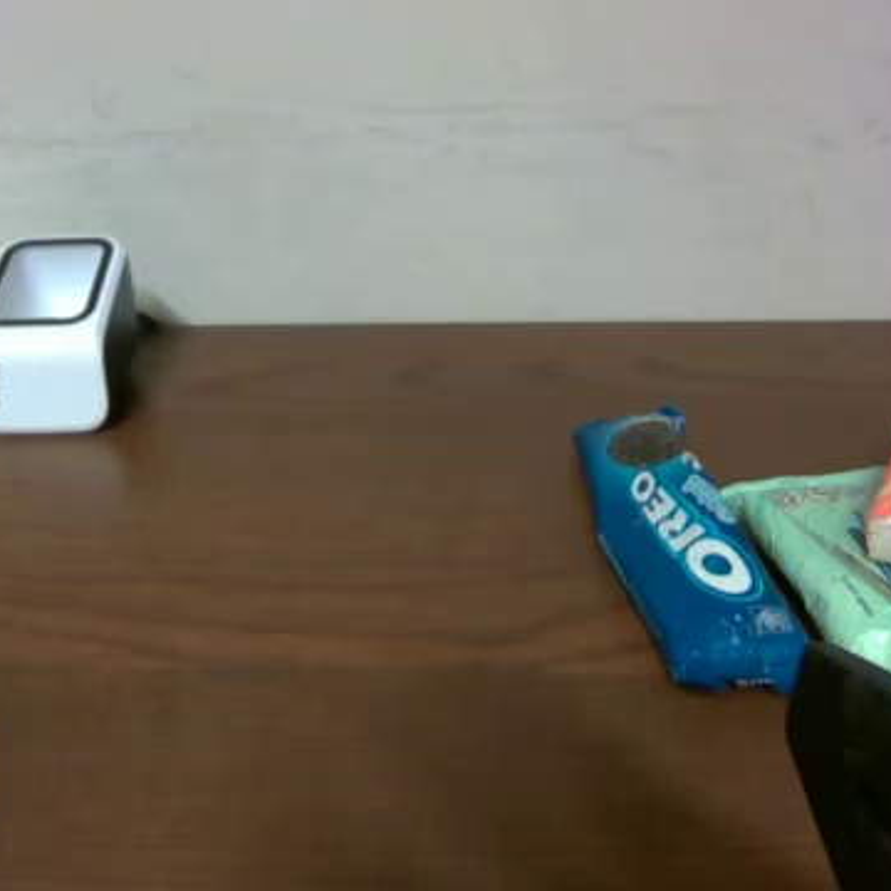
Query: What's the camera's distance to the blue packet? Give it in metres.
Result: 0.298 metres.
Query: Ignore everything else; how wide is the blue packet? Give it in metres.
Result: 0.053 metres.
